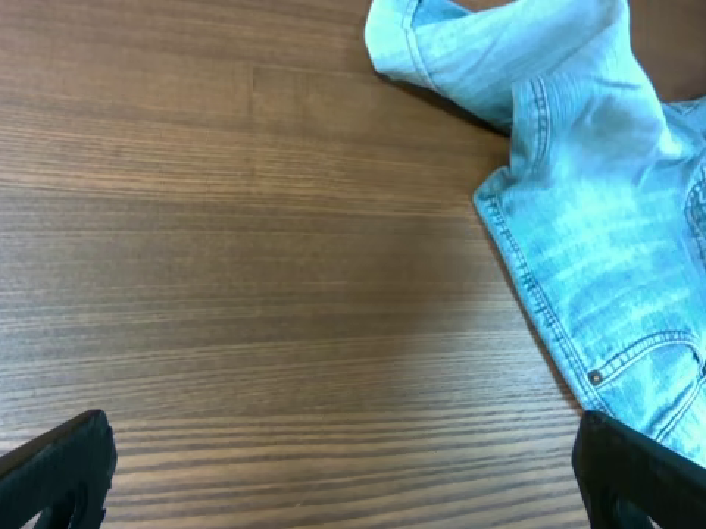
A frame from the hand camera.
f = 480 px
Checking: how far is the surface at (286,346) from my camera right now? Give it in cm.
Looks like 26.5 centimetres.
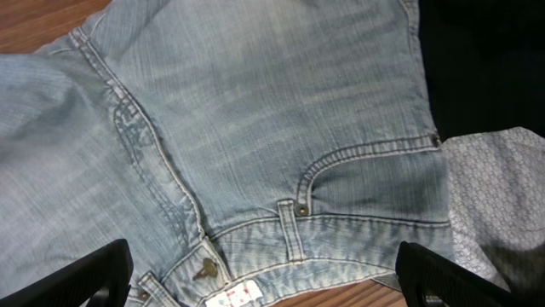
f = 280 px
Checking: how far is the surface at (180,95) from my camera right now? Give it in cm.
Looks like 25.4 centimetres.
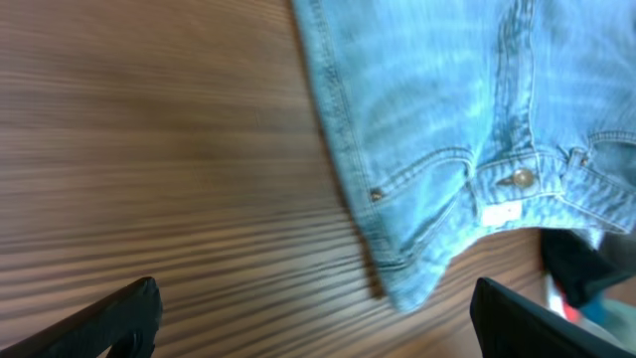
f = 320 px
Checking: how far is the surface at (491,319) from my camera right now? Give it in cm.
Looks like 8.4 centimetres.
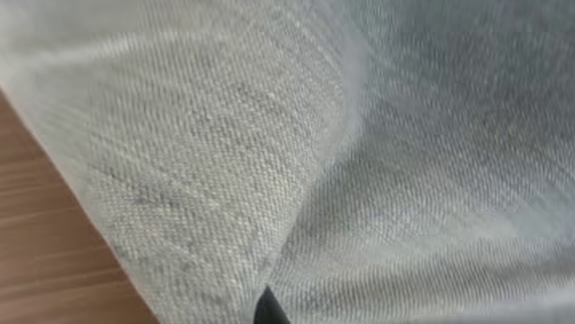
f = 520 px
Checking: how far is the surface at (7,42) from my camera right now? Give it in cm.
Looks like 15.7 centimetres.
